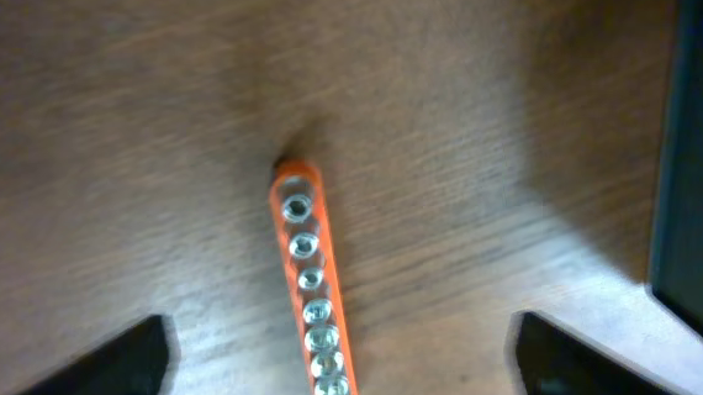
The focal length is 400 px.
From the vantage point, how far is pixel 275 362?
0.166m

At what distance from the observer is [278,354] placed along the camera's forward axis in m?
0.165

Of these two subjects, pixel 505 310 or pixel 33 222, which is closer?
pixel 33 222

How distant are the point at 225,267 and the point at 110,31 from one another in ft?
0.268

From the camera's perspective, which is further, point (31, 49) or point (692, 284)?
point (692, 284)

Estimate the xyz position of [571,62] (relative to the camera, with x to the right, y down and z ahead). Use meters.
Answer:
(0.068, -0.042, 0.123)

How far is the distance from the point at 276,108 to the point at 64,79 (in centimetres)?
5.9

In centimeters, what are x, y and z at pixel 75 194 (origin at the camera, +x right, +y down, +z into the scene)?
(-8.8, -0.1, 12.5)

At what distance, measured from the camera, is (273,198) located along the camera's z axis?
0.125m

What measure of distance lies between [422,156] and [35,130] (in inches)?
4.64

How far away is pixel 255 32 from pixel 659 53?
0.407ft

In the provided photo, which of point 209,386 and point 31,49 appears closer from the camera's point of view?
point 31,49

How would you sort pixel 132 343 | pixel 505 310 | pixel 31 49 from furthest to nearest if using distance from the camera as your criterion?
pixel 505 310 > pixel 31 49 > pixel 132 343

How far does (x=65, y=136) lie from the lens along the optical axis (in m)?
0.117

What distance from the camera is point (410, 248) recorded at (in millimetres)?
148

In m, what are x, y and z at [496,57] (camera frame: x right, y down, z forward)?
(0.044, -0.042, 0.120)

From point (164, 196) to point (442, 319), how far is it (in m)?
0.116

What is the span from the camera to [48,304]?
142 millimetres

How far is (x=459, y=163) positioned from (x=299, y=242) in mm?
59

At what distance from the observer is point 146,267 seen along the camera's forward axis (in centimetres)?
13.9

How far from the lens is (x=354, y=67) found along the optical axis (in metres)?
0.117

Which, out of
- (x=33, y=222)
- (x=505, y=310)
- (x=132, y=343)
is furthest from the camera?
(x=505, y=310)

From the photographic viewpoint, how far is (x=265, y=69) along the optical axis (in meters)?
0.115
